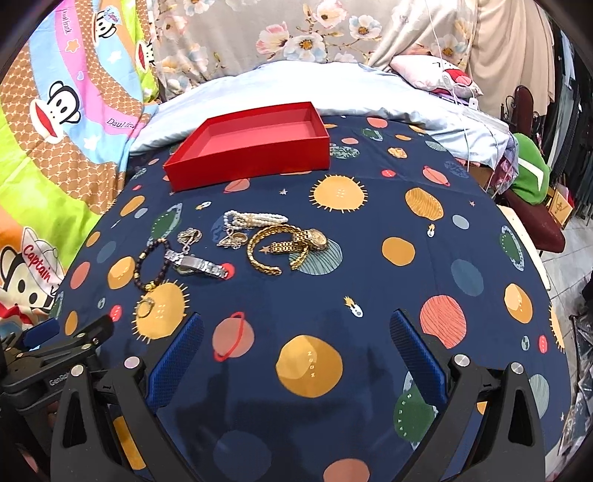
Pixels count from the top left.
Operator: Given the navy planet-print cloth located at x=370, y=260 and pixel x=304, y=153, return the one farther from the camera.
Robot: pixel x=304, y=153
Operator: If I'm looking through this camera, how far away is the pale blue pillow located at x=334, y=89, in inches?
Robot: 23.4 inches
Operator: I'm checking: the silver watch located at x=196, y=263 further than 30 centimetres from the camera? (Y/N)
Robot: N
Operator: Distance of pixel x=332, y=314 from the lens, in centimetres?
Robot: 17.4 centimetres
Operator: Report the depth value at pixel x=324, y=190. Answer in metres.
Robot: 0.276 metres
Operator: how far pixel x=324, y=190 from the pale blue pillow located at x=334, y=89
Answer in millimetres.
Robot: 544 millimetres
